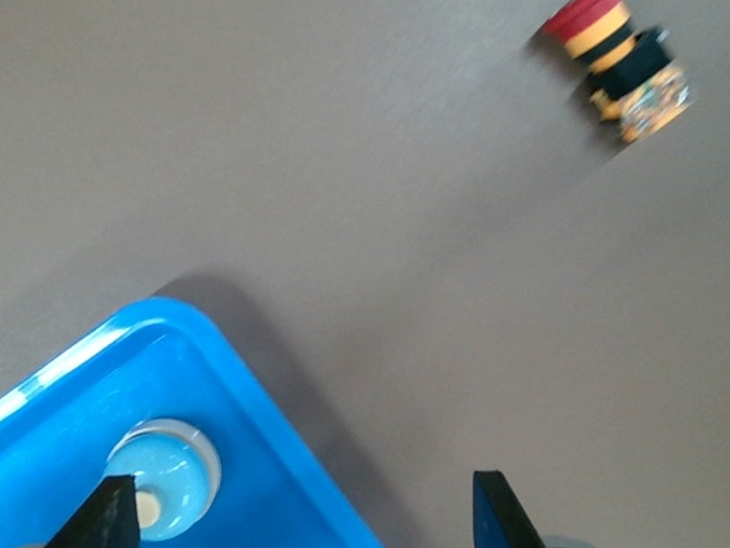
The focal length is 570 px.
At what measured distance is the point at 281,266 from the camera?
0.321 meters

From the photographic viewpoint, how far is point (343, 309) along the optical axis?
0.326m

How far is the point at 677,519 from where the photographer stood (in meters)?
0.347

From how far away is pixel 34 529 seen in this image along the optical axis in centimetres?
33.2

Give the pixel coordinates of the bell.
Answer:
(167, 477)

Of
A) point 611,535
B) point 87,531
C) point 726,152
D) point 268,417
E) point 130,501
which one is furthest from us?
point 611,535

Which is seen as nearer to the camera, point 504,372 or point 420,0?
point 420,0

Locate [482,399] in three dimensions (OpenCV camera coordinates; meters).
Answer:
(0.068, 0.073, 0.334)

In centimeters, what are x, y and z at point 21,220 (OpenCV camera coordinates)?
(-19.4, -3.0, 31.3)

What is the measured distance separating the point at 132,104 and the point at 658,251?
0.304m

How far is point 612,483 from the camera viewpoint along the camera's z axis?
0.343 metres

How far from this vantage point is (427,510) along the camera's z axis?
0.342 m

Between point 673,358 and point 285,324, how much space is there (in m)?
0.223

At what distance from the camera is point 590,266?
326 millimetres

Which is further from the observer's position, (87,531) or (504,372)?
(504,372)

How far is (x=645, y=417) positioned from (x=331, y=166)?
0.763ft

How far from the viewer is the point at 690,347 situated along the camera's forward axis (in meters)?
0.334

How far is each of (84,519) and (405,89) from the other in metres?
0.258
